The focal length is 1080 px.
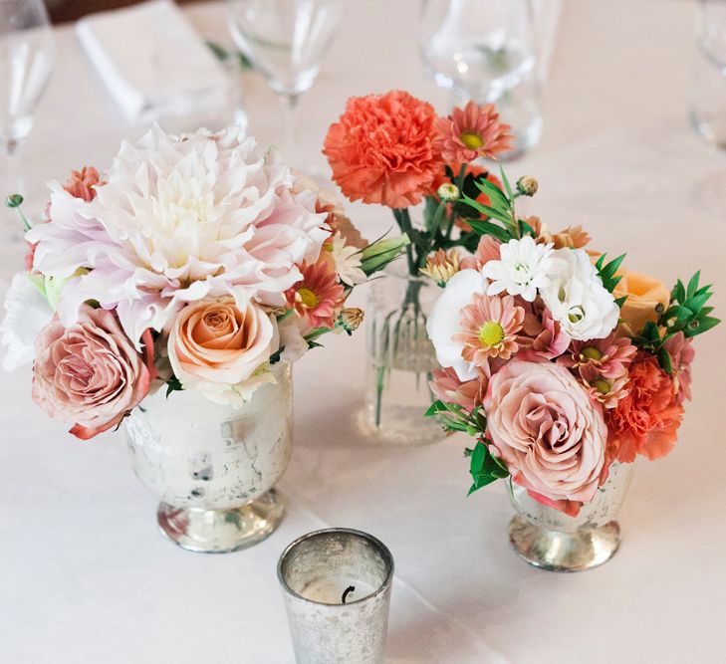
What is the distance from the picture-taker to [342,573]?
25.0 inches

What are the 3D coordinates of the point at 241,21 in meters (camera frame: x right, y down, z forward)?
(-0.13, -0.34, 1.17)

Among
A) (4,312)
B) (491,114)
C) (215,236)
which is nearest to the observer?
(215,236)

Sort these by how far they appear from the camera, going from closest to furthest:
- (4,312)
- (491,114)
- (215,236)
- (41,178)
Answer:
(215,236) < (491,114) < (4,312) < (41,178)

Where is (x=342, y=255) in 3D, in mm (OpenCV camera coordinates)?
(-13, -46, 652)

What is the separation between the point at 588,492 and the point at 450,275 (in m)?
0.15

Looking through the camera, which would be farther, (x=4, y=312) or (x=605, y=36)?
(x=605, y=36)

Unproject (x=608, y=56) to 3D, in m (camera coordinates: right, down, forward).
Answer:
(0.33, -0.38, 1.47)

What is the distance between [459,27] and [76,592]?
0.75 meters

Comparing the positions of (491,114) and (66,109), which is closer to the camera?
(491,114)

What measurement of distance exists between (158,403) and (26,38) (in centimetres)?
57

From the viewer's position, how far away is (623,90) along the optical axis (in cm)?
139

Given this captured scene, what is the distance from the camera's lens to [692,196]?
1197 mm

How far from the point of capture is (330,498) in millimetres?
790

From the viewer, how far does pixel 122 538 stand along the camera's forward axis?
0.75m

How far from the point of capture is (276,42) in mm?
1172

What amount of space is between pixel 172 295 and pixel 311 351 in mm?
368

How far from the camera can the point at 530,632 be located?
2.22 ft

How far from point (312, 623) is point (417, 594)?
13cm

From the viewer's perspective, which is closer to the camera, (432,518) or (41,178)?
(432,518)

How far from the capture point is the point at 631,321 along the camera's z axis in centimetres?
66

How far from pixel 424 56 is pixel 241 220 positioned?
0.64 m

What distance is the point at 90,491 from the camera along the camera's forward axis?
2.62 feet
